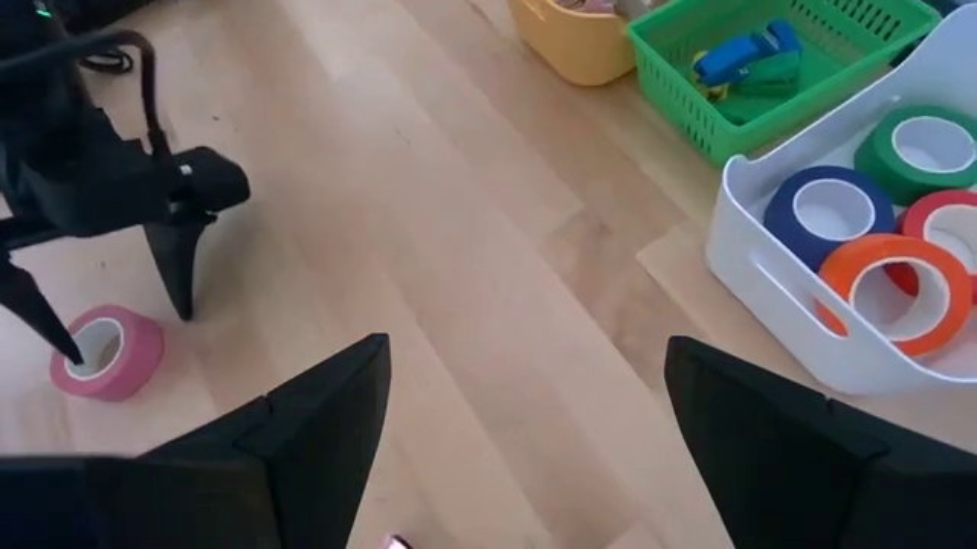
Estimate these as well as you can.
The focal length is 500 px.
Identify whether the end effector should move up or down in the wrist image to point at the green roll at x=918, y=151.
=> up
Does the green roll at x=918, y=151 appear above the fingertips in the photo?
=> yep
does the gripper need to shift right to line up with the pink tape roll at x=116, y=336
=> nope
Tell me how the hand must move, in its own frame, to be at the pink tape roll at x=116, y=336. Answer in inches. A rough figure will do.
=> left by 11 inches; down by 4 inches; forward by 8 inches
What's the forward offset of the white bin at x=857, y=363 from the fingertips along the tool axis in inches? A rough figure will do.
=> 4 inches
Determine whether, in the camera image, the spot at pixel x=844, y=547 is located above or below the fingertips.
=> below
